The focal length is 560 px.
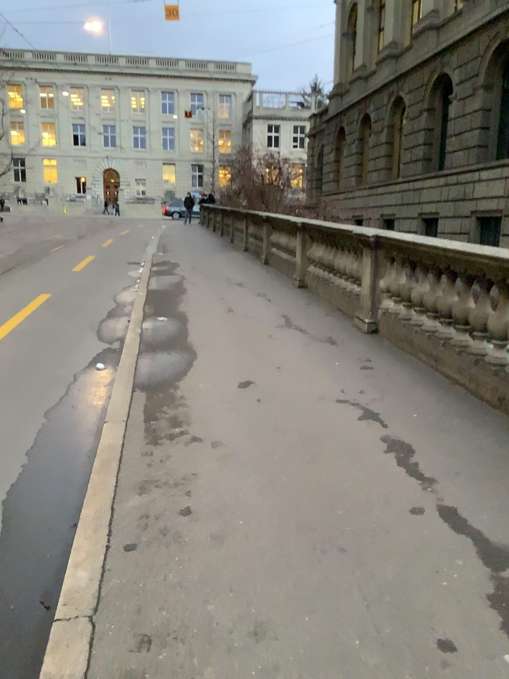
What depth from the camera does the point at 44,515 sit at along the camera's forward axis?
2.87m

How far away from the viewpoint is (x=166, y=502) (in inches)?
112

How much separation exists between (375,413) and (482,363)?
0.94 metres

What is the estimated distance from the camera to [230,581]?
2254 mm

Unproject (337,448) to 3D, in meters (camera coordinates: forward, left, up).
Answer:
(3.41, -0.50, -0.66)

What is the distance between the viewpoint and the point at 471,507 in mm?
2730

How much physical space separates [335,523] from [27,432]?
2.27 meters

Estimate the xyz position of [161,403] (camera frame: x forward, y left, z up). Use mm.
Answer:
(4162, 683, -467)

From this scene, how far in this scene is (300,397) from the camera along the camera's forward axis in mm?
4230

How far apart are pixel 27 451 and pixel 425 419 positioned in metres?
2.59

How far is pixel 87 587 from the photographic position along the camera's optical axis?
2.24 m

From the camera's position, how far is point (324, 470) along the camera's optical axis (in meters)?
3.16

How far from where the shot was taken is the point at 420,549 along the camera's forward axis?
2442 millimetres

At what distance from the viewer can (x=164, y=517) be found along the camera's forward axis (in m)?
2.70

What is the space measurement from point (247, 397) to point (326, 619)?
2.28m

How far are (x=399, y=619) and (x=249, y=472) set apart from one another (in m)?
1.25

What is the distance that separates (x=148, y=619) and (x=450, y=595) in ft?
3.73

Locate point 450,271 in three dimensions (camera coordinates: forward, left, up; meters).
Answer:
(4.63, -1.60, 0.55)
